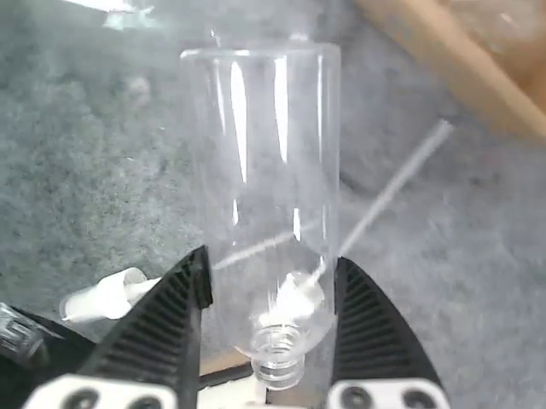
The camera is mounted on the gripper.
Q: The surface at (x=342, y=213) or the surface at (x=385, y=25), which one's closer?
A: The surface at (x=385, y=25)
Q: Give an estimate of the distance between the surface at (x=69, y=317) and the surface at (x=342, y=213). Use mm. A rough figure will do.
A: 154mm
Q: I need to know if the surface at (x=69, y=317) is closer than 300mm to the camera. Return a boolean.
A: True
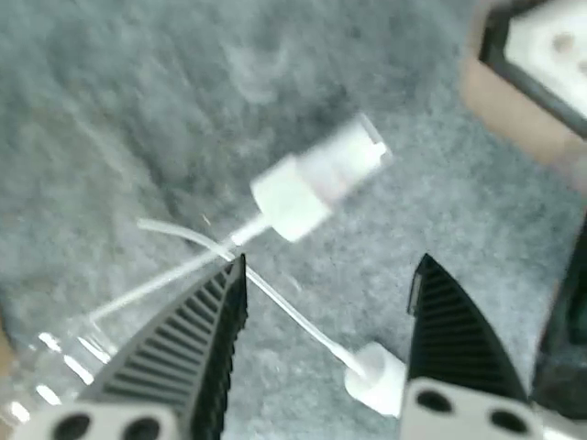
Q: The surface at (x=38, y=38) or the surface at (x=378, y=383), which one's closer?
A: The surface at (x=38, y=38)
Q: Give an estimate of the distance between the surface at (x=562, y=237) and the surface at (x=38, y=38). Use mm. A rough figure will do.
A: 186mm
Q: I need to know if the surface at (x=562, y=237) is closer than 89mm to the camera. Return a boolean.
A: False
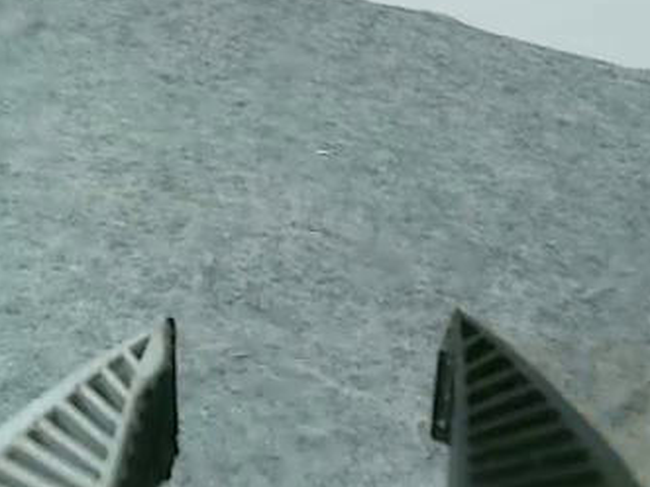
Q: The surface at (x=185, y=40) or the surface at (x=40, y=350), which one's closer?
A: The surface at (x=40, y=350)
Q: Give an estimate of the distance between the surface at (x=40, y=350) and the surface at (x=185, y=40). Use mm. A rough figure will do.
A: 163mm
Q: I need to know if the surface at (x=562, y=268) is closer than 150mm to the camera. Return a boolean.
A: False
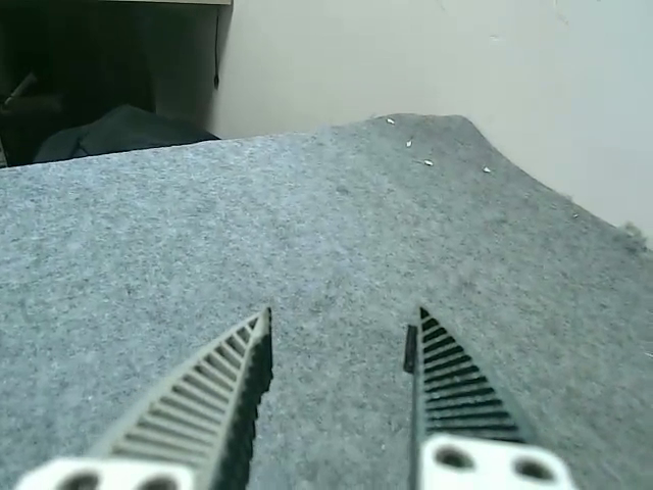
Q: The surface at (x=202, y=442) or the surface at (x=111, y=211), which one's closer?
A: The surface at (x=202, y=442)
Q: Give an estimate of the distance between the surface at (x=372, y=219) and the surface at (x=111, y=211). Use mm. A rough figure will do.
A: 175mm
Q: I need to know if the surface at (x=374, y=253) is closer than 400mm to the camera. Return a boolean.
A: True
